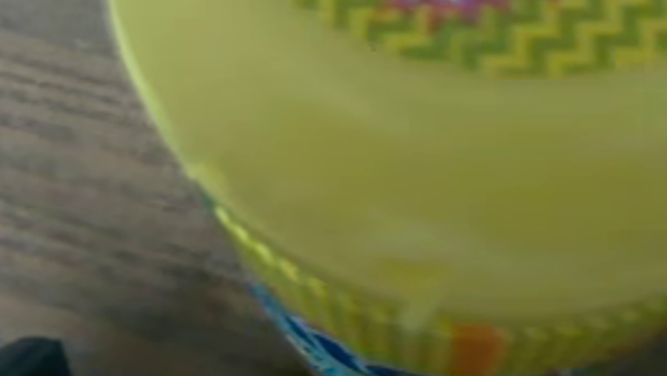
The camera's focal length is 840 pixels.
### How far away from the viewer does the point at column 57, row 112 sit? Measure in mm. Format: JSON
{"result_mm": 152}

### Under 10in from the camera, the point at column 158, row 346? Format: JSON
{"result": true}

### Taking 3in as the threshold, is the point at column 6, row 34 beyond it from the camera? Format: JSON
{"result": true}

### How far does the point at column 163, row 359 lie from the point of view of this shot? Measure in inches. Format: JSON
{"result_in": 5}

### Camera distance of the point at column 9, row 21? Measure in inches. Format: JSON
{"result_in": 6}

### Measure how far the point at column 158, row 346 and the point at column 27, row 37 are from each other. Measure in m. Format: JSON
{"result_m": 0.06}

